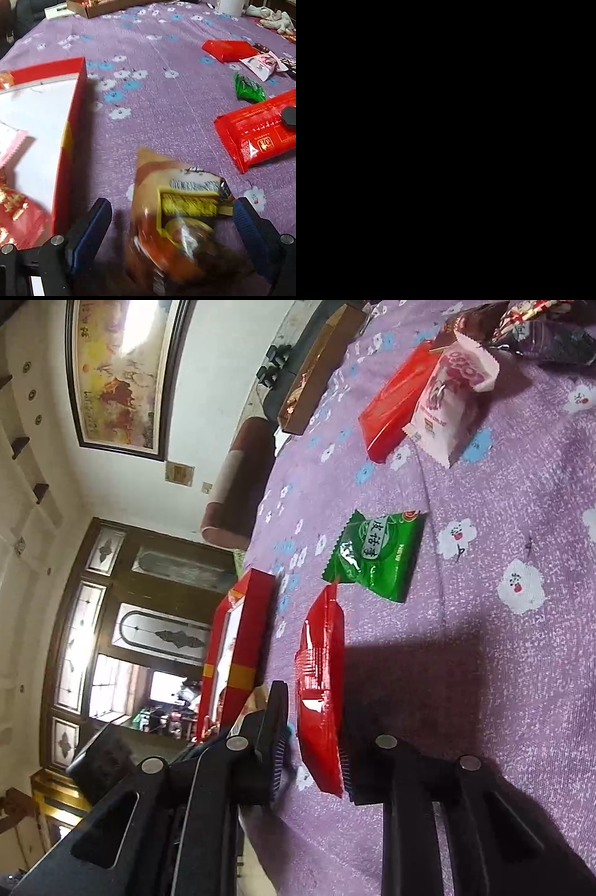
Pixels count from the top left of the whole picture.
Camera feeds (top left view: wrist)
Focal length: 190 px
Is the purple floral tablecloth at 149,52 farther from the camera than the flat glossy red pack at 267,128, or is it the other way around?
Answer:
the purple floral tablecloth
What's the depth of the blurred orange-brown plastic snack bag at 181,222 in this frame? In metres, please. A rough figure will do.
Answer:
0.09 m
camera to the surface at 52,14 distance pls
In metres, please. A rough figure will do.
Answer:
0.46 m
Work out how far the surface at 125,78 is from the camera's viewpoint. In metres, please. A rough figure will do.
Answer:
0.23 m
